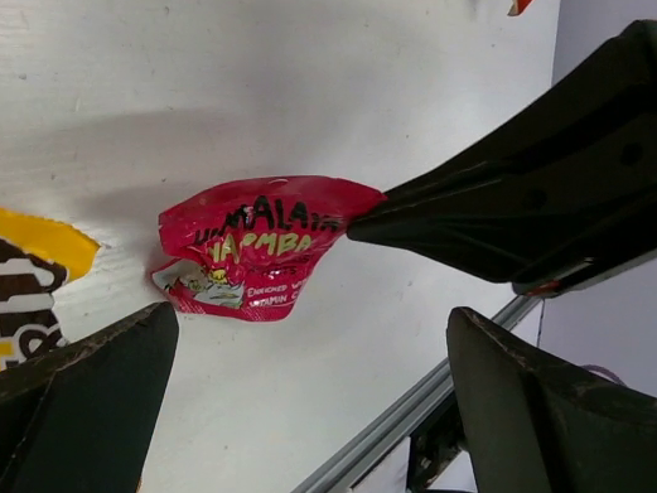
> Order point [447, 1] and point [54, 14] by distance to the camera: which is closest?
point [54, 14]
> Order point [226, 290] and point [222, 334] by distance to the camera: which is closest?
point [226, 290]
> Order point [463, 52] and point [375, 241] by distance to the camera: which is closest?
point [375, 241]
